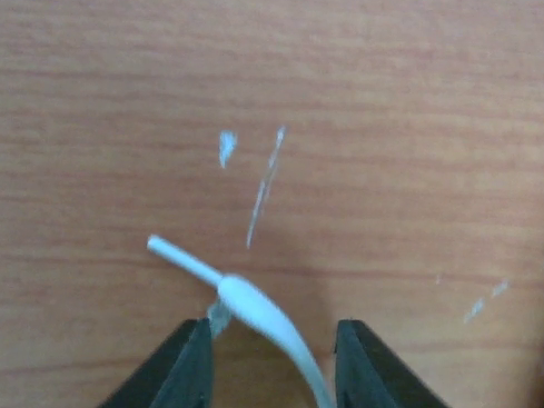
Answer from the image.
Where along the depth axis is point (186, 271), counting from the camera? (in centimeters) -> Approximately 10.0 centimeters
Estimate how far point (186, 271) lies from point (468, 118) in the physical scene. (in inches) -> Approximately 3.2 inches
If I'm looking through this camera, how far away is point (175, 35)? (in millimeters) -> Approximately 104 millimeters
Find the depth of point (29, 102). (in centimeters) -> Approximately 9.9 centimeters
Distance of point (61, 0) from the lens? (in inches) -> Approximately 4.0 inches
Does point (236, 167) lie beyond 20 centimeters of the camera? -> No
